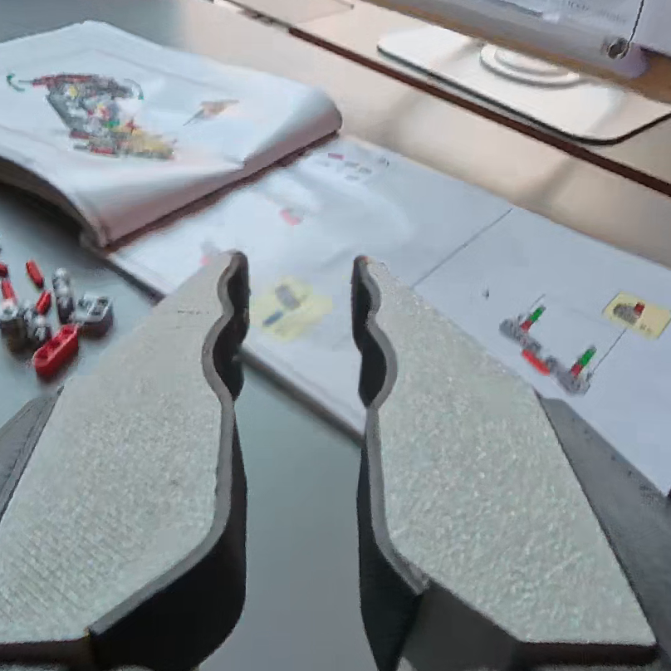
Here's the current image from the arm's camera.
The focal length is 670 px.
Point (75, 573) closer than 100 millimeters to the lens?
yes

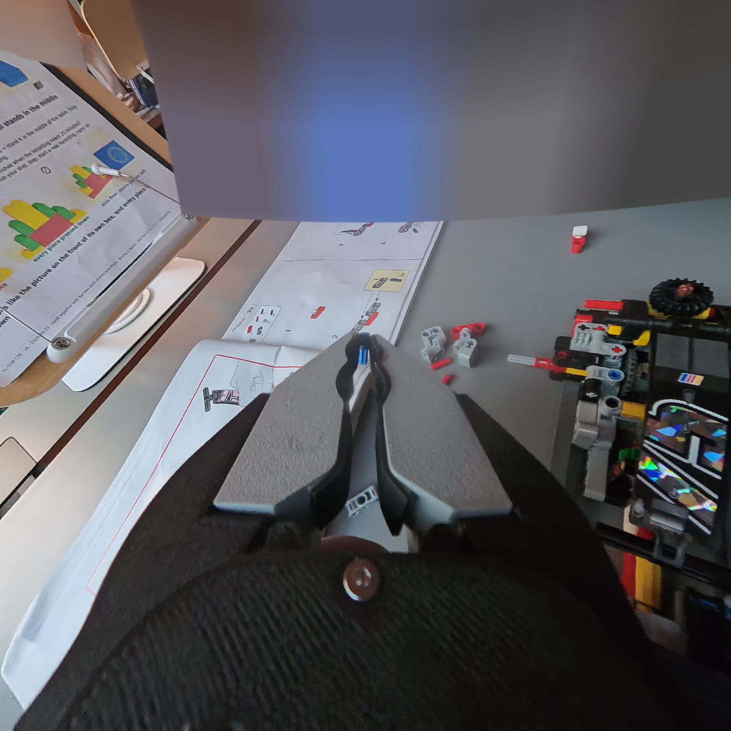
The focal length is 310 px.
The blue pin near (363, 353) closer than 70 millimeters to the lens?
no

